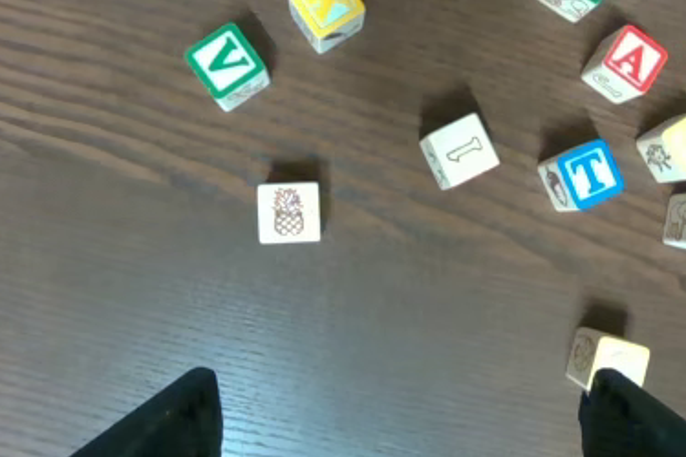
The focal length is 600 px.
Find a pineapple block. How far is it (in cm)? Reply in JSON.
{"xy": [289, 200], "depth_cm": 29.9}
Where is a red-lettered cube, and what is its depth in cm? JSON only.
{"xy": [622, 68], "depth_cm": 32.4}
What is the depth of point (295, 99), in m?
0.33
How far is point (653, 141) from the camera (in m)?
0.34
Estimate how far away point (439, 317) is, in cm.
33.6
